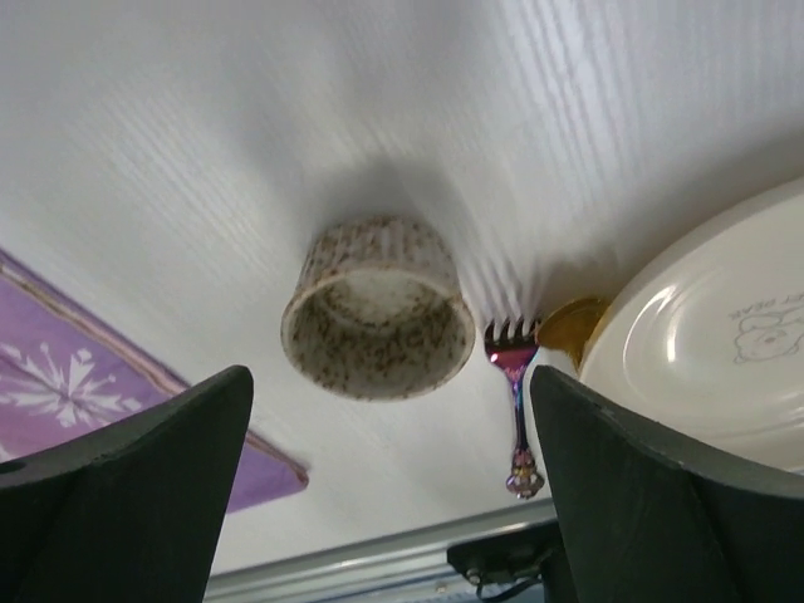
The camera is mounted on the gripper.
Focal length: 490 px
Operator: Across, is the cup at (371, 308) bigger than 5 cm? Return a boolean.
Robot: true
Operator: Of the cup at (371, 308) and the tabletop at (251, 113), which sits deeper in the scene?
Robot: The farther one is the cup.
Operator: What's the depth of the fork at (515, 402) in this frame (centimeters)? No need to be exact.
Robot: About 27 cm from the camera.
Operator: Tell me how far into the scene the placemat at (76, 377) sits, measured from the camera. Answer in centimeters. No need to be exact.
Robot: 24 cm from the camera.
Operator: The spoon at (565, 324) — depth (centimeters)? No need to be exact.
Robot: The depth is 22 cm.
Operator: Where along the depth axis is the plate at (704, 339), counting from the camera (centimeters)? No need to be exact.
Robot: Close to 24 cm.
